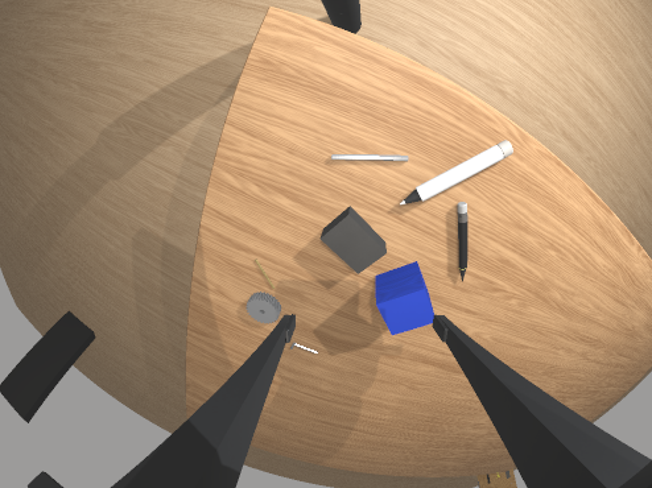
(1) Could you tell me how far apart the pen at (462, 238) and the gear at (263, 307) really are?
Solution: 240 millimetres.
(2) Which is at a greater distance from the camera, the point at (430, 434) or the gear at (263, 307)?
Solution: The point at (430, 434).
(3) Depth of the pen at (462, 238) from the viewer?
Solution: 254 millimetres.
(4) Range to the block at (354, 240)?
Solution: 257 millimetres.
